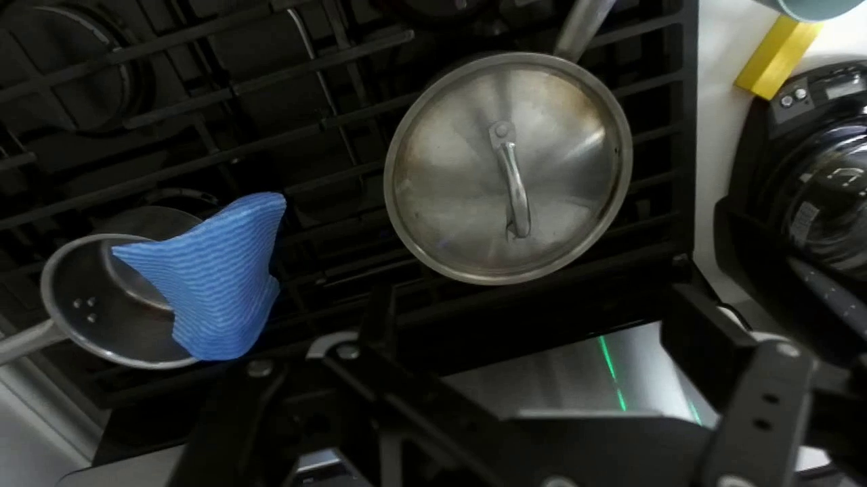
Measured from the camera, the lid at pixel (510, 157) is 35.3 centimetres away.
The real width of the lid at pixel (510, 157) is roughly 18.8 centimetres.
